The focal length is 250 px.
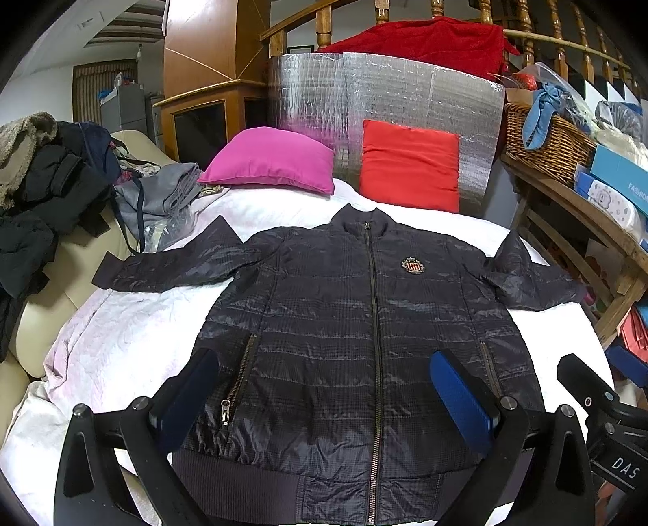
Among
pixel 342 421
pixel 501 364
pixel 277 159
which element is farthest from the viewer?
pixel 277 159

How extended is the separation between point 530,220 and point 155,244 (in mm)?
1459

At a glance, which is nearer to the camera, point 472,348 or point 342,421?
point 342,421

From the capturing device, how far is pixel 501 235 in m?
0.664

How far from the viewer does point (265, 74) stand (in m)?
0.832

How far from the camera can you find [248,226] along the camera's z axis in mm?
670

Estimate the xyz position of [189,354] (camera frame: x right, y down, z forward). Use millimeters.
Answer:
(-196, 131, 307)

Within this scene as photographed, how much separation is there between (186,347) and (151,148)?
0.898 meters

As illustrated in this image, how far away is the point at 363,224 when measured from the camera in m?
0.590

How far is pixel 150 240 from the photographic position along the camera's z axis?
1.781ft

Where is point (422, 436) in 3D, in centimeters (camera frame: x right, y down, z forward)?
(10.4, 18.0, 19.9)

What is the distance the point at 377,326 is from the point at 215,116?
93.7 centimetres

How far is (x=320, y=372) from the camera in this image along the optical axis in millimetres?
273

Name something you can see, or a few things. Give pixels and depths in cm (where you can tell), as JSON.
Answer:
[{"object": "pink pillow", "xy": [268, 165], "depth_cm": 62.6}, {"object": "white quilted bed cover", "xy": [120, 336], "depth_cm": 32.3}, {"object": "wooden cabinet", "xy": [202, 116], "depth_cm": 78.1}, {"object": "red cushion", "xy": [411, 165], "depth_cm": 82.5}, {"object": "cream sofa", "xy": [35, 316]}, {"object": "silver foil panel", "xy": [405, 92], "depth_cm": 78.4}]

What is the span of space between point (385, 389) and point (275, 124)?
1075 millimetres

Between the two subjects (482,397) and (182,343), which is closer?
(482,397)

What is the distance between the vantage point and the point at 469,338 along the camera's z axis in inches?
12.20

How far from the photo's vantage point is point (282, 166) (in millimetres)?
626
